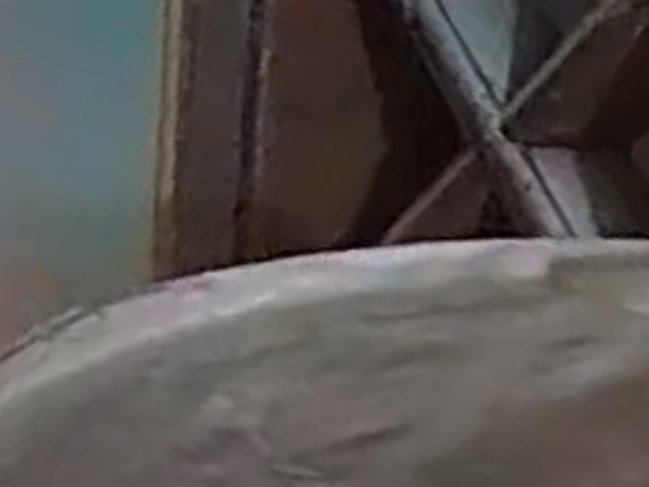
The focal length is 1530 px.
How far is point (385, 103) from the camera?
0.632m

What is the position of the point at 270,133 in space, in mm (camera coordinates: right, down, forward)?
(-21, -44, 613)

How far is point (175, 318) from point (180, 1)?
349 millimetres

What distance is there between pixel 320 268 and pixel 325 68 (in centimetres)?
32.2

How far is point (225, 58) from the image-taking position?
1.961ft

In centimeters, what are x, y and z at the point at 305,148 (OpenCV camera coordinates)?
(-0.8, -3.8, 62.2)

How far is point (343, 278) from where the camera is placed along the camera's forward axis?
0.993ft

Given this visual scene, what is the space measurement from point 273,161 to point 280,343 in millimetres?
329

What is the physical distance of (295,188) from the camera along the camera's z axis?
0.625 metres

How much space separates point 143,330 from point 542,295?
0.077 metres

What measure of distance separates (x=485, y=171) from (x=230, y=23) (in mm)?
126

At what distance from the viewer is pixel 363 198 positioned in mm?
637

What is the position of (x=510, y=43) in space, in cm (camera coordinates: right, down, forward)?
(7.0, -7.4, 57.8)

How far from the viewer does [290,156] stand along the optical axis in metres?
0.620

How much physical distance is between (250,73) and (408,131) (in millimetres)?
74

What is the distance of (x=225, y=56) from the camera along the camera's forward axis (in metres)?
0.598

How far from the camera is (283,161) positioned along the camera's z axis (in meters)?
0.619

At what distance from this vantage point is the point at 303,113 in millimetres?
617
